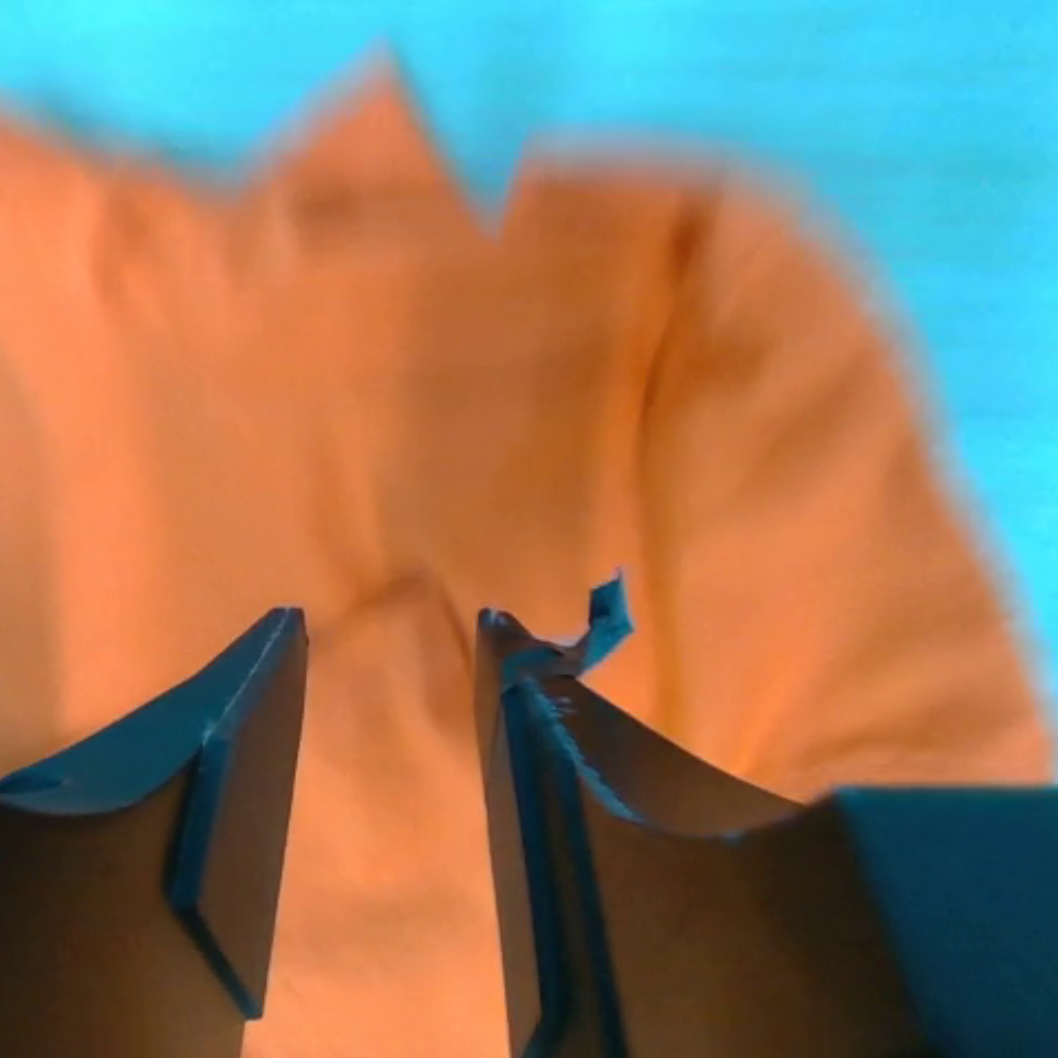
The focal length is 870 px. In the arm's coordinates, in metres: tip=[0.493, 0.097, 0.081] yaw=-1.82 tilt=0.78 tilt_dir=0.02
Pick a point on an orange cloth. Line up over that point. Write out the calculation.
Orange cloth: pixel (135, 375)
Spot straight below the gripper: (453, 573)
Error right in the image ≈ -0.081 m
Error up in the image ≈ 0.047 m
Image right, in the arm's axes = (cos(yaw), sin(yaw)) = (cos(-1.82), sin(-1.82)) = (-0.247, -0.969)
Image up, in the arm's axes = (-sin(yaw), cos(yaw)) = (0.969, -0.247)
Move = error right × image right + error up × image up = -0.081 × (-0.247, -0.969) + 0.047 × (0.969, -0.247) = (0.066, 0.067) m
New position = tip + move = (0.493, 0.097) + (0.066, 0.067) = (0.559, 0.164) m
Distance to move = √(0.066² + 0.067²) = 0.094 m
Lined up before the move (within 0.02 m)? 0.094 ≥ 0.02, so no
